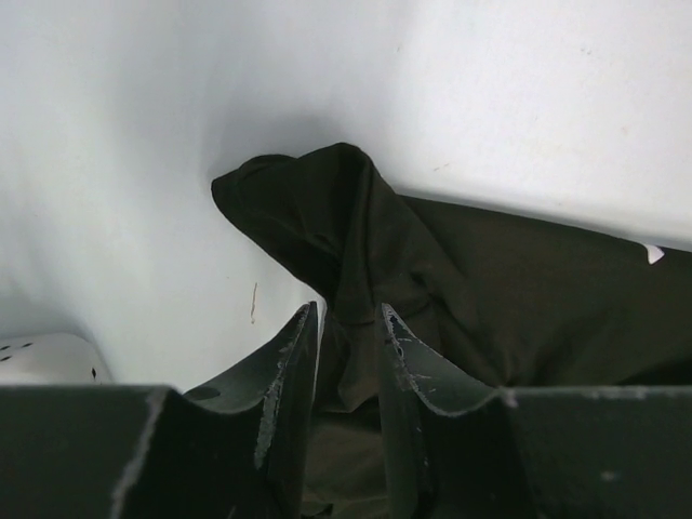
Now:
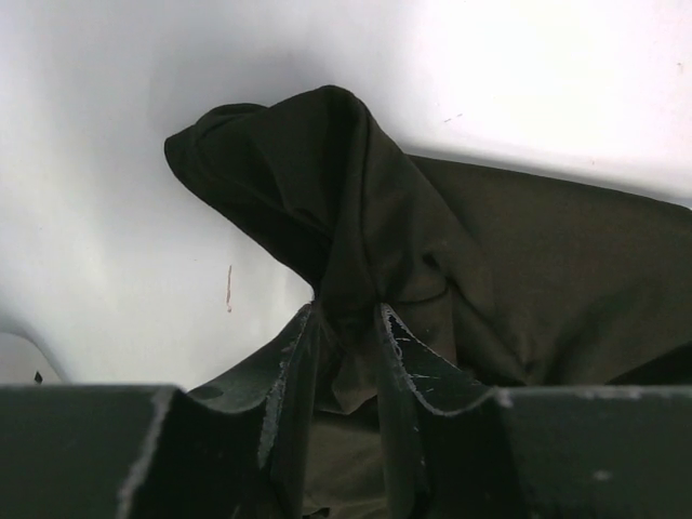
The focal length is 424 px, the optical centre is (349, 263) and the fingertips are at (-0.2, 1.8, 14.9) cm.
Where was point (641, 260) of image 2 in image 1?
[605, 288]
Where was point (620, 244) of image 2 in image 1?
[585, 274]
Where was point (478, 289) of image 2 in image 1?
[462, 308]
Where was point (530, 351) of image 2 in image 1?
[513, 367]
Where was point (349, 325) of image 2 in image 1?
[353, 334]
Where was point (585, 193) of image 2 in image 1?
[552, 229]
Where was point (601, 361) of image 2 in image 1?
[577, 378]
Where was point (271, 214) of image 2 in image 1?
[294, 240]
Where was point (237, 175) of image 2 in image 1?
[268, 210]
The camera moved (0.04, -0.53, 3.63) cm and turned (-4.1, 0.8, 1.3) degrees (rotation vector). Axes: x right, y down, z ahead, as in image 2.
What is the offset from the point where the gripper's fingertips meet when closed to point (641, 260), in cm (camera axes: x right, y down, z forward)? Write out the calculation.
Same point in image 1: (605, 288)
Lens distortion: small
Without the rotation = (605, 288) rotated by (4.1, -0.8, -1.3) degrees = (597, 252)
Disparity in x = 597 - 641 = -44 px
Pixels from centre = 597 - 349 = 248 px
Depth = (focal length * move right - pixels from centre * move ahead) / disparity = (424 * 0.04 - 248 * 3.63) / (-44) = (16.96 - 900.24) / (-44) = -883.28 / (-44) = 20.1 cm
Right of the camera ≈ 14.0 cm
Down from the camera ≈ -0.1 cm
Offset = (right, down, depth) - fingertips = (14.0, -0.1, 20.1) - (-0.2, 1.8, 14.9) = (14.2, -1.9, 5.2) cm
Would the fingertips close on that exact spot? no
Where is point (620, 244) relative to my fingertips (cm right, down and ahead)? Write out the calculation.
Same point in image 1: (585, 274)
Lens distortion: small
Without the rotation = (585, 274) rotated by (4.1, -0.8, -1.3) degrees = (577, 238)
Disparity in x = 577 - 620 = -43 px
Pixels from centre = 577 - 349 = 228 px
Depth = (focal length * move right - pixels from centre * move ahead) / disparity = (424 * 0.04 - 228 * 3.63) / (-43) = (16.96 - 827.64) / (-43) = -810.68 / (-43) = 18.9 cm
Right of the camera = (x - centre x) * depth / focal length = (620 - 349) * 18.9 / 424 = 12.1 cm
Down from the camera = (y - centre y) * depth / focal length = (244 - 263) * 18.9 / 424 = -0.8 cm
Offset = (right, down, depth) - fingertips = (12.1, -0.8, 18.9) - (-0.2, 1.8, 14.9) = (12.3, -2.6, 4.0) cm
Would the fingertips close on that exact spot? no
